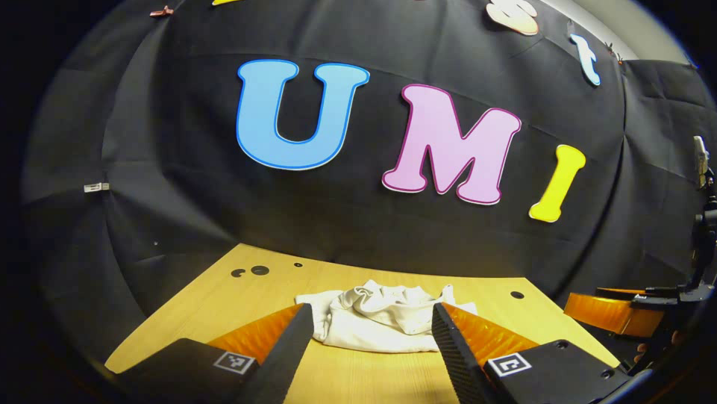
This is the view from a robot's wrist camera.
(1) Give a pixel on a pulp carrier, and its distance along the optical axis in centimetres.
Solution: The camera can't see the pulp carrier from here.
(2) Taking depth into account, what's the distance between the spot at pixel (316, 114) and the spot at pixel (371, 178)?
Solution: I'd say 22.3 cm.
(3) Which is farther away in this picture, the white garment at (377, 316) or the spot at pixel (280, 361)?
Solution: I think the white garment at (377, 316).
